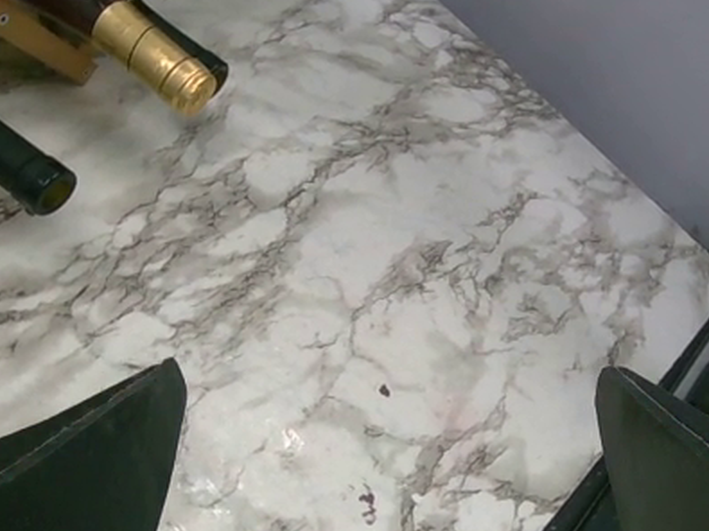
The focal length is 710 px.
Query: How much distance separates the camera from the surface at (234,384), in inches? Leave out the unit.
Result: 17.4
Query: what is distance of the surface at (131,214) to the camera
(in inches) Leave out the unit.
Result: 19.6
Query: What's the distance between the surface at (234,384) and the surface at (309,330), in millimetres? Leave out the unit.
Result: 70
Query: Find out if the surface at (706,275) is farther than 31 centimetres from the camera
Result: yes
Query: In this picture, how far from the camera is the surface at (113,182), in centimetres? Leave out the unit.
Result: 50.9
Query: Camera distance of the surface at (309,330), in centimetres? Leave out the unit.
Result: 49.0
